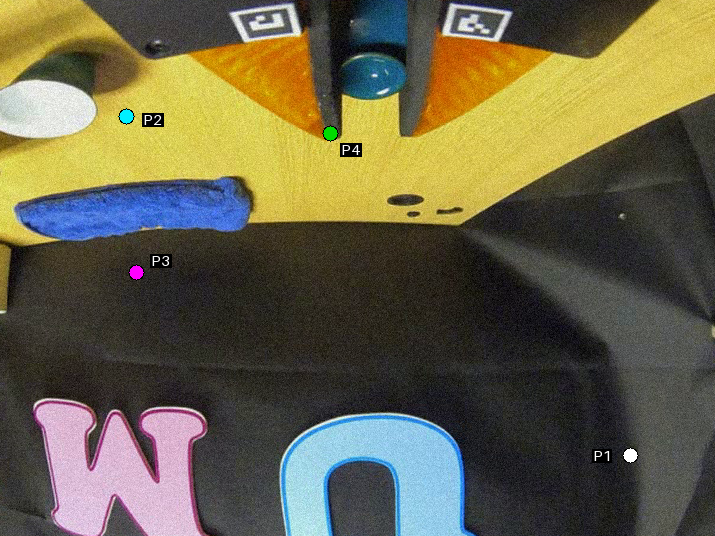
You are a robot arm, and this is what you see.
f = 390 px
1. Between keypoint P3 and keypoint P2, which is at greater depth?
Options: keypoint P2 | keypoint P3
keypoint P3
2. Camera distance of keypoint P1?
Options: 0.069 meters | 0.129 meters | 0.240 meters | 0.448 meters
0.448 meters
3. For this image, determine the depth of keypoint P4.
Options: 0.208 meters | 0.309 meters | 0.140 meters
0.140 meters
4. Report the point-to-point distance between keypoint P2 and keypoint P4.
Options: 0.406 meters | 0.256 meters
0.256 meters
